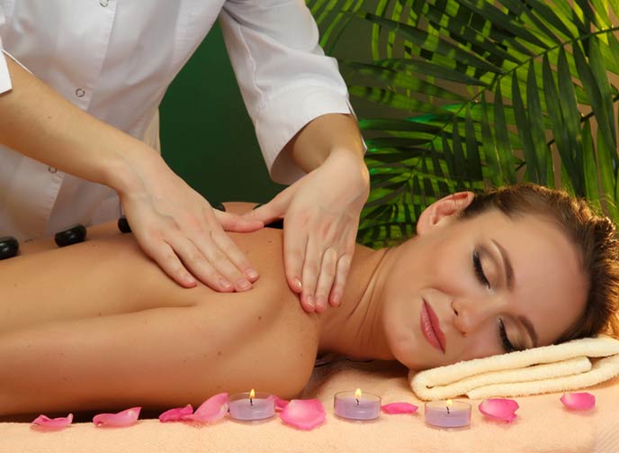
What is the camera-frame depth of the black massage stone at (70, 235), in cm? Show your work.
Edges: (54, 242), (86, 230)
Real size across the line of sight ≈ 3.6 cm
Size in the image = √((86 - 54)² + (242 - 230)²) = 34 px
Focal length ≈ 1570 px
Depth = focal length × real size / size in the image = 1570 × 3.6 / 34 = 166.2 cm
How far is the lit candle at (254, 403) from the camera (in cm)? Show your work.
Edges: (227, 406), (275, 406)
Real size across the line of sight ≈ 4.4 cm
Size in the image = 275 - 227 = 48 px
Depth = focal length × real size / size in the image = 1570 × 4.4 / 48 = 143.9 cm
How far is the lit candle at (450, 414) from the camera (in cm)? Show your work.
Edges: (424, 414), (471, 414)
Real size across the line of sight ≈ 4.4 cm
Size in the image = 471 - 424 = 47 px
Depth = focal length × real size / size in the image = 1570 × 4.4 / 47 = 147.0 cm
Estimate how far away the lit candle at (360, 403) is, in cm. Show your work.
Edges: (333, 404), (381, 404)
Real size across the line of sight ≈ 4.5 cm
Size in the image = 381 - 333 = 48 px
Depth = focal length × real size / size in the image = 1570 × 4.5 / 48 = 147.2 cm
